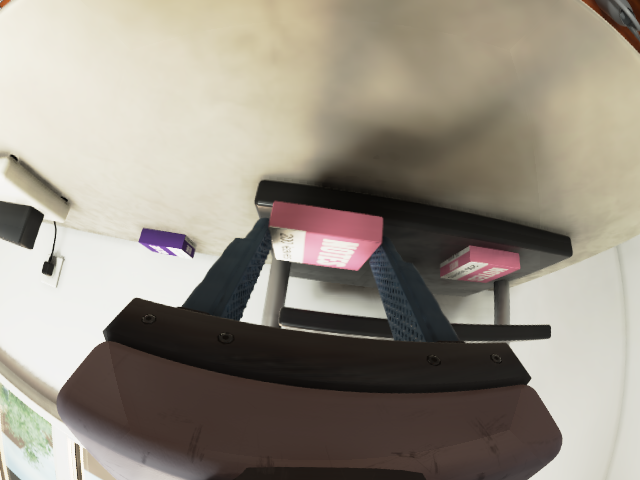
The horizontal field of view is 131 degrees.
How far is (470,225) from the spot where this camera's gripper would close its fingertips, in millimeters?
162

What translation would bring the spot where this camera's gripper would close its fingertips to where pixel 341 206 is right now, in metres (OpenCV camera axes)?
(0.018, -0.032, 0.048)

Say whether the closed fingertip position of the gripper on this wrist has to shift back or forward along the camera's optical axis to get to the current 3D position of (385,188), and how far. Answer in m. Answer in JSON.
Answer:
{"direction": "forward", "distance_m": 0.046}

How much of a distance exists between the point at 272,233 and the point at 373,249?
7.1 centimetres

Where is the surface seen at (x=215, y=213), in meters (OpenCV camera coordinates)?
(-0.141, -0.036, 0.361)

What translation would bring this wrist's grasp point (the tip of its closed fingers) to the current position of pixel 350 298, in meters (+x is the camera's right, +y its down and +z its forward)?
(0.061, 0.121, 0.366)

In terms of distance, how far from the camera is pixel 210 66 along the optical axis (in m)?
0.141

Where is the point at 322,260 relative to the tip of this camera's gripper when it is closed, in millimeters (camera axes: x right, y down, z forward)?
(0, 16, 28)

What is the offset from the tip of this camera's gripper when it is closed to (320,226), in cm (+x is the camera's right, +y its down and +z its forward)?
(-0.2, -1.0, -2.5)

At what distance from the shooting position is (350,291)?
0.579m

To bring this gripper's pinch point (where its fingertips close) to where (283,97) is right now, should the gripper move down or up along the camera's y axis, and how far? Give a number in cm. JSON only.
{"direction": "up", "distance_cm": 9.4}

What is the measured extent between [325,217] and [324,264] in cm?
7.1

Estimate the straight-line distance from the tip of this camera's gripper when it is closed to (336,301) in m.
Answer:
0.385

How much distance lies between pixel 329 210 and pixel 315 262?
70 millimetres

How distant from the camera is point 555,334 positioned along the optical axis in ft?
1.845

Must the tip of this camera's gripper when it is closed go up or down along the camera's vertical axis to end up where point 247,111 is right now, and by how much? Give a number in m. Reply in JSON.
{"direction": "up", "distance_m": 0.092}

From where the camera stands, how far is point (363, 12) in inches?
4.06

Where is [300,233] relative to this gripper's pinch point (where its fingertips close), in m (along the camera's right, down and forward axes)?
(-0.015, -0.005, -0.025)

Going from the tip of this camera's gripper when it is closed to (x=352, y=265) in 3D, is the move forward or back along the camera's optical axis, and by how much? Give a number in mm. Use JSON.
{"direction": "forward", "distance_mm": 31}

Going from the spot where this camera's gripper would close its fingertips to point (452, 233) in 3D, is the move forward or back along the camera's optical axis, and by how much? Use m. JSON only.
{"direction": "forward", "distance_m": 0.050}
